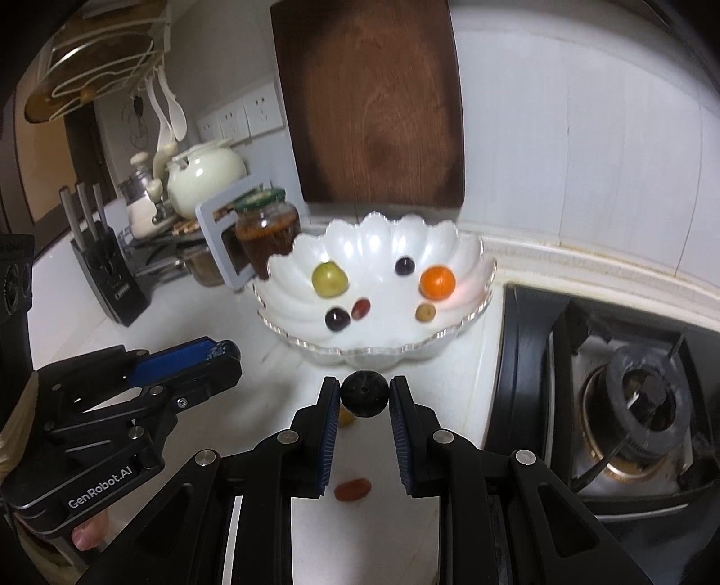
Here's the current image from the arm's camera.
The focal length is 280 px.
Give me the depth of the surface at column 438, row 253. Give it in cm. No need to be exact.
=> The surface at column 438, row 253 has a depth from the camera of 39 cm.
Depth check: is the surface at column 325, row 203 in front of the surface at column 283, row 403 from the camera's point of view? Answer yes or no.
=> no
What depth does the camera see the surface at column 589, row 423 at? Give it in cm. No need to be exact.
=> The photo places the surface at column 589, row 423 at a depth of 17 cm.
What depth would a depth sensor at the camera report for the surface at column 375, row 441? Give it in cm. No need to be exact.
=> The distance from the camera to the surface at column 375, row 441 is 22 cm.
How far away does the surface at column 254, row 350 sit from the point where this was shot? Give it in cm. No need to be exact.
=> In this image, the depth of the surface at column 254, row 350 is roughly 33 cm.
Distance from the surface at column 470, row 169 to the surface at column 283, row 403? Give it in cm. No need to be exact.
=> The vector from the surface at column 283, row 403 to the surface at column 470, row 169 has a length of 38 cm.
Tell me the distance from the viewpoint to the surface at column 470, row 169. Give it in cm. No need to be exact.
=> Measured from the camera, the surface at column 470, row 169 is 34 cm away.
